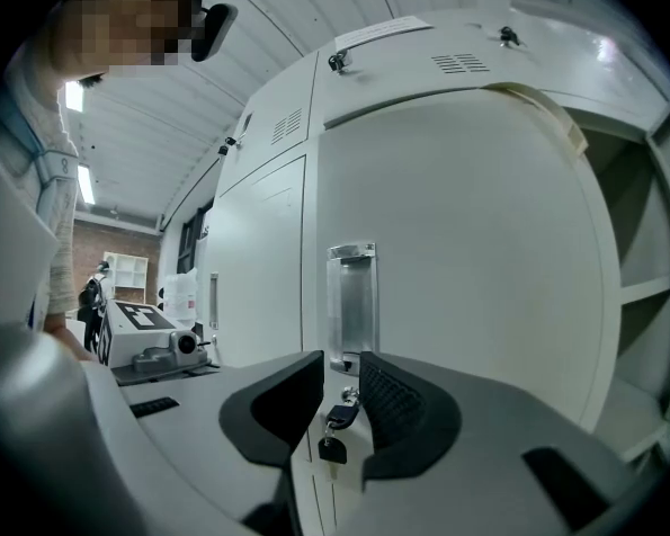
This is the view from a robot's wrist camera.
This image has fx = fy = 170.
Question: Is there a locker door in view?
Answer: Yes

